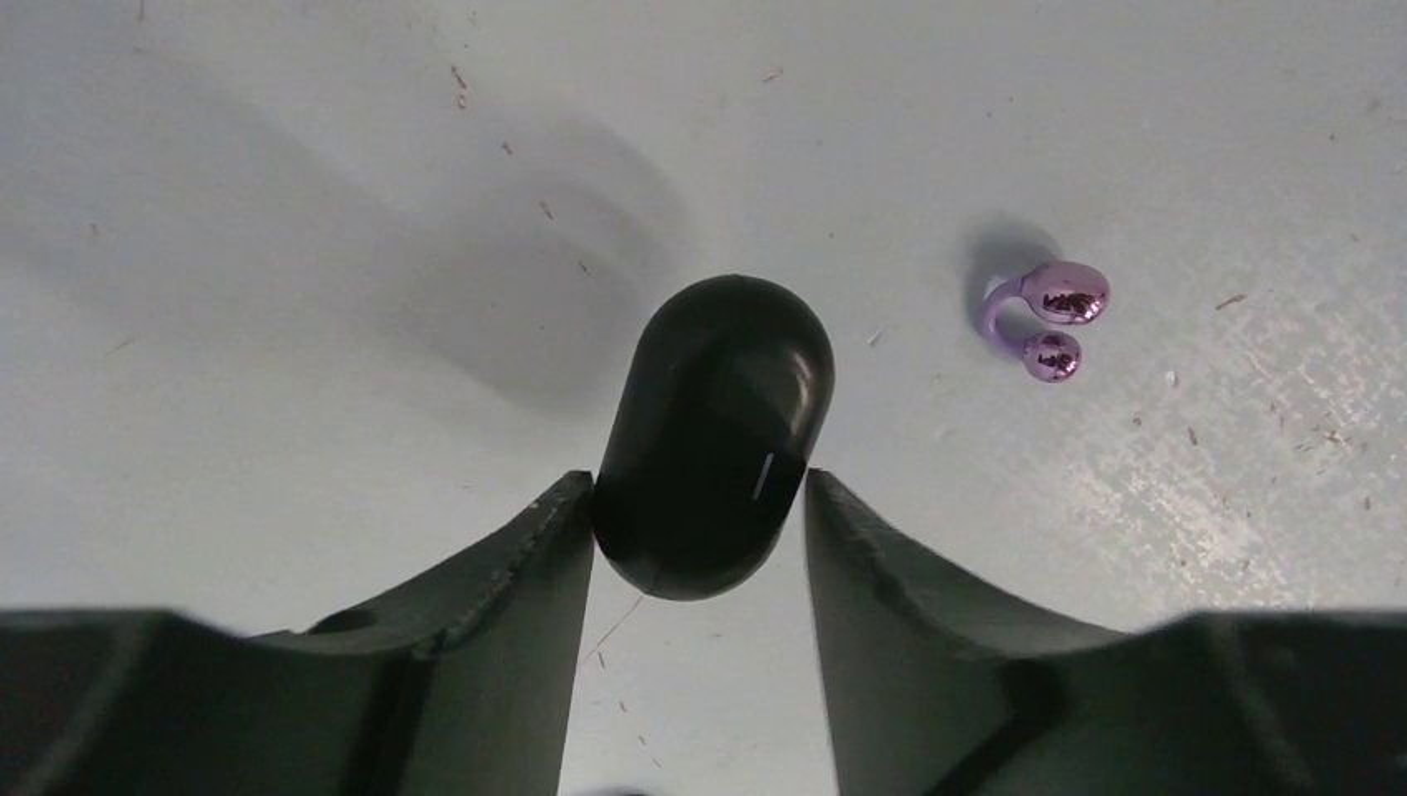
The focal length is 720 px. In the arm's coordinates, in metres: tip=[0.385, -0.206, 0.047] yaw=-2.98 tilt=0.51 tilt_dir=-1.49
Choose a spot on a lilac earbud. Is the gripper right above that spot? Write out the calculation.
Lilac earbud: pixel (1062, 289)
Where the gripper would land: (701, 490)
Error right in the picture ~ 0.082 m
Error up in the picture ~ 0.036 m
Picture right, in the arm's axes = (cos(yaw), sin(yaw)) = (cos(-2.98), sin(-2.98)) = (-0.987, -0.161)
Picture up, in the arm's axes = (-sin(yaw), cos(yaw)) = (0.161, -0.987)
Move = error right * picture right + error up * picture up = 0.082 * (-0.987, -0.161) + 0.036 * (0.161, -0.987) = (-0.075, -0.049) m
Goal = tip + move = (0.385, -0.206) + (-0.075, -0.049) = (0.310, -0.255) m
Length of the move = sqrt((-0.075)**2 + (-0.049)**2) = 0.090 m
Lined up (within 0.02 m)? 0.090 >= 0.02, so no
